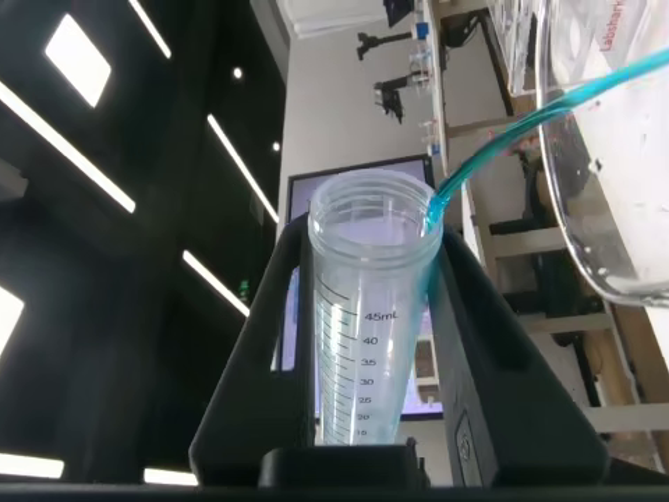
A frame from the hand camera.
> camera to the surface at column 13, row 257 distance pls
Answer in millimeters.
3452 millimeters.
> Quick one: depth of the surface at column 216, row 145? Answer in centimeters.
554.8 centimeters.
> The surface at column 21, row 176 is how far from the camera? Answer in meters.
3.552 meters.
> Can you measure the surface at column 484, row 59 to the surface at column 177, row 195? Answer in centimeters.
346.1 centimeters.
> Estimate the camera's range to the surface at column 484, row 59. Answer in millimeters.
4350 millimeters.
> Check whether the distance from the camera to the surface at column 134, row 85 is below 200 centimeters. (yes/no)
No.
